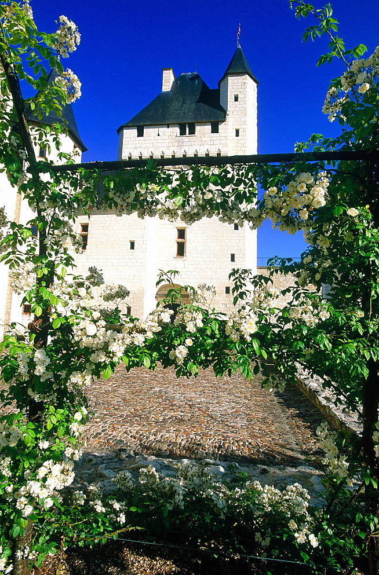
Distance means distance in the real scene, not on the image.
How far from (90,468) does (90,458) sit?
36 centimetres

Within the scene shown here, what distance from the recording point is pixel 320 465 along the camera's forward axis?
4.35m

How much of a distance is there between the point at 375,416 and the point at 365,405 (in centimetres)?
11

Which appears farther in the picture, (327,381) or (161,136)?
(161,136)

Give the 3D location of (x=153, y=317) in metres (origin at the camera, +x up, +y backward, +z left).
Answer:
(-0.20, -2.37, 0.24)

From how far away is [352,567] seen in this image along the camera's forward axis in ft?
7.68

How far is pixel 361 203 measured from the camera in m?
2.52

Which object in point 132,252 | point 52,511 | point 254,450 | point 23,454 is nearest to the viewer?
point 23,454

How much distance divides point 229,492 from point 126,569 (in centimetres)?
92

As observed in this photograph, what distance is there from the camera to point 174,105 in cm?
2379

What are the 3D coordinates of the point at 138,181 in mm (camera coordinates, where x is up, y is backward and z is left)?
(785, -2610, 375)

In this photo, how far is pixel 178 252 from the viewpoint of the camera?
2178 centimetres

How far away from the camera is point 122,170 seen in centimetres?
264

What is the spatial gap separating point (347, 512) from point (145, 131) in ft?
78.9

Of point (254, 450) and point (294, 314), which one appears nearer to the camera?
point (294, 314)

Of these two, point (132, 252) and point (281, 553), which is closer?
point (281, 553)

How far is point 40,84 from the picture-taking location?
101 inches

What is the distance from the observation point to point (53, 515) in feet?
8.09

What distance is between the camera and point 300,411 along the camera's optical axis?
7012mm

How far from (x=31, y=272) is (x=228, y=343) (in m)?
1.39

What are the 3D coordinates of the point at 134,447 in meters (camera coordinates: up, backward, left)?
(-2.24, -4.93, 0.77)

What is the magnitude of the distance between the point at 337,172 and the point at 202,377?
928 centimetres

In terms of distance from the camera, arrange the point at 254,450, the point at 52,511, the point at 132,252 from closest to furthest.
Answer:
1. the point at 52,511
2. the point at 254,450
3. the point at 132,252
